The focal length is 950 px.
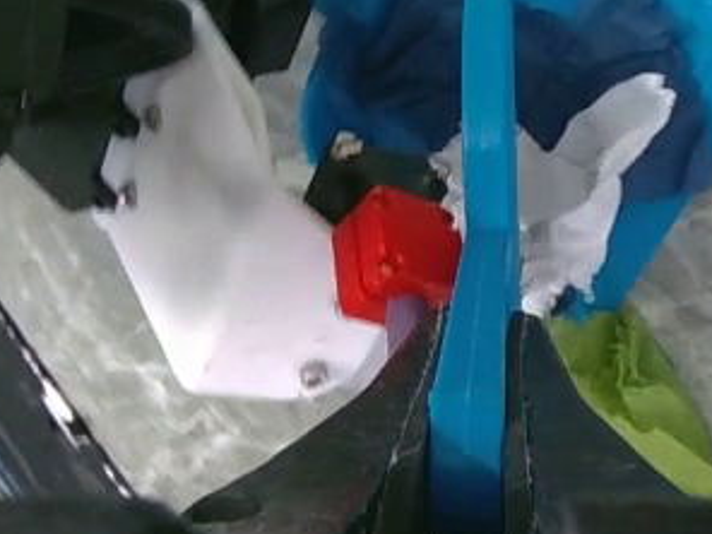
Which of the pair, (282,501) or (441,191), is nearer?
(282,501)

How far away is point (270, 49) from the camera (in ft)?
0.66

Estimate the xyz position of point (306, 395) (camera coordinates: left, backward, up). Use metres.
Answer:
(0.009, -0.195, -0.026)

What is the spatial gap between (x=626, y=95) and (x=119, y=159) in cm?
12.9

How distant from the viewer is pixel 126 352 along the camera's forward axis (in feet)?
1.32

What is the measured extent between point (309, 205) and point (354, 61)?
0.402 ft

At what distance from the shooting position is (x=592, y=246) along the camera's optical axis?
9.36 inches

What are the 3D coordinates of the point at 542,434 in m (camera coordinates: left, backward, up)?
(-0.018, -0.092, -0.016)

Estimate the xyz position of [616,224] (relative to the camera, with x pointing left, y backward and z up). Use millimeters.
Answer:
(-73, -257, 12)

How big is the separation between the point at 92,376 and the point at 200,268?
24.8 centimetres

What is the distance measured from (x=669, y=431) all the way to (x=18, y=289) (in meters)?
0.29

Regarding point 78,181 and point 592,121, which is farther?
point 592,121

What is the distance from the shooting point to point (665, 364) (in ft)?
0.86

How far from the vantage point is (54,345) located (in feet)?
1.40

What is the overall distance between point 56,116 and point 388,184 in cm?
7.9

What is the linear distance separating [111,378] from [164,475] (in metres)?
0.04

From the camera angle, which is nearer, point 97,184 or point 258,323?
point 258,323

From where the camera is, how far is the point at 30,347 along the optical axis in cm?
43.5

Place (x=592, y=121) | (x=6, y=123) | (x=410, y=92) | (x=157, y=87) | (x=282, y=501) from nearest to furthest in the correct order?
(x=282, y=501) → (x=6, y=123) → (x=157, y=87) → (x=592, y=121) → (x=410, y=92)

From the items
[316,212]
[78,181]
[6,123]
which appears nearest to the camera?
[6,123]

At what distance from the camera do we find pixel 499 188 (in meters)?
0.15

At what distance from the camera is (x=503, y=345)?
123 mm

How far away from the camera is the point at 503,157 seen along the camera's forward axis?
6.17 inches
